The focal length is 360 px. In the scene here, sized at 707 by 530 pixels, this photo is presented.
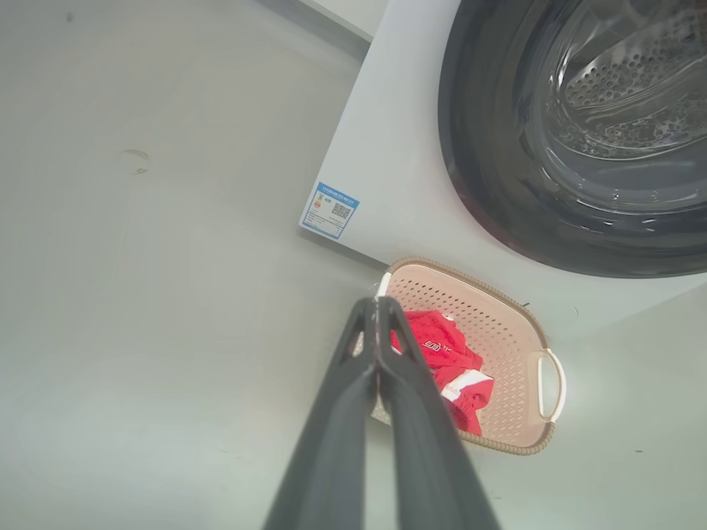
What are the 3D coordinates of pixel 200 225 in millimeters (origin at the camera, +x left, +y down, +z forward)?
(254, -65, 627)

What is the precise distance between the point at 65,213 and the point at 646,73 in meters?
0.775

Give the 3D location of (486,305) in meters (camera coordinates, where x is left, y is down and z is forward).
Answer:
(-0.224, 0.068, 0.589)

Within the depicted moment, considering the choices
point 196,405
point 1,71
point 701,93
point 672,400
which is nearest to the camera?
point 701,93

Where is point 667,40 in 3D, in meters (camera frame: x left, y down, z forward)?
(-0.312, -0.227, 0.329)

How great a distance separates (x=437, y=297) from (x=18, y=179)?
0.669m

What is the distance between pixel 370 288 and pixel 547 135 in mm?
381

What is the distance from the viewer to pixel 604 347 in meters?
0.835

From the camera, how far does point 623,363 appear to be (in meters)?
0.832

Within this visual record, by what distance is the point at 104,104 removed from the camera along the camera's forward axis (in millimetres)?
688

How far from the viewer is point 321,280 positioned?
2.142 ft

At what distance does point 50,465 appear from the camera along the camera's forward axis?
1.323 ft

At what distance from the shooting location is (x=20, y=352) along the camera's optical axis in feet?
1.475

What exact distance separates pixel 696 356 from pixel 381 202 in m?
1.137

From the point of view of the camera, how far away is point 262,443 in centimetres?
48.5

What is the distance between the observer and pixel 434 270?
0.555 meters

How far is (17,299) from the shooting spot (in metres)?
0.479

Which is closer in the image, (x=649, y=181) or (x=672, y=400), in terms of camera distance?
(x=649, y=181)

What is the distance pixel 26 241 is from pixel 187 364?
11.08 inches

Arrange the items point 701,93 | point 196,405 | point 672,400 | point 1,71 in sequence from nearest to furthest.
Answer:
point 701,93, point 196,405, point 1,71, point 672,400

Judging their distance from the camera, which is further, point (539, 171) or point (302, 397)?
point (302, 397)

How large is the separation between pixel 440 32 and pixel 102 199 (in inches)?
21.58
